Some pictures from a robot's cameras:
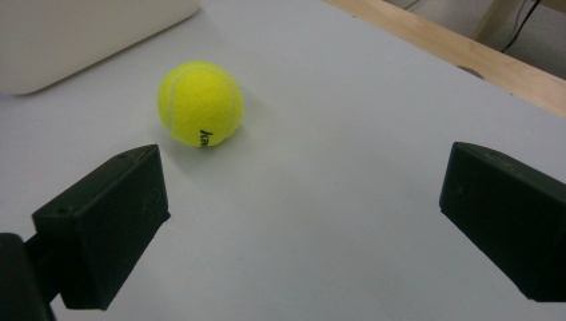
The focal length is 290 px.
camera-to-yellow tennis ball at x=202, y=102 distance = 0.20 m
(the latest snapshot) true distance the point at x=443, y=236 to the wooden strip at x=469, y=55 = 0.27 m
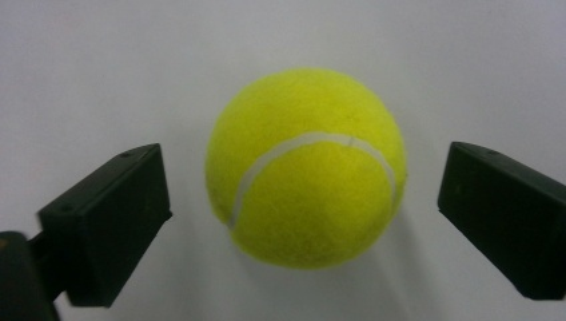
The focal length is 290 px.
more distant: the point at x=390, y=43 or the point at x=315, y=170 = the point at x=390, y=43
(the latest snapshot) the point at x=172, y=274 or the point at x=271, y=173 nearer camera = the point at x=271, y=173
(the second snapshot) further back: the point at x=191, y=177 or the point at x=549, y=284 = the point at x=191, y=177
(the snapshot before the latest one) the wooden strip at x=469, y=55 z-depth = 0.36 m
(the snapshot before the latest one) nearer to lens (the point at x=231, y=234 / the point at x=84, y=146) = the point at x=231, y=234
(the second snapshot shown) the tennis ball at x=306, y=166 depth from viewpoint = 0.07 m
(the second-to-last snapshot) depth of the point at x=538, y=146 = 0.26 m
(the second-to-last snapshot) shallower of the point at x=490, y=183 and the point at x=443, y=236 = the point at x=490, y=183
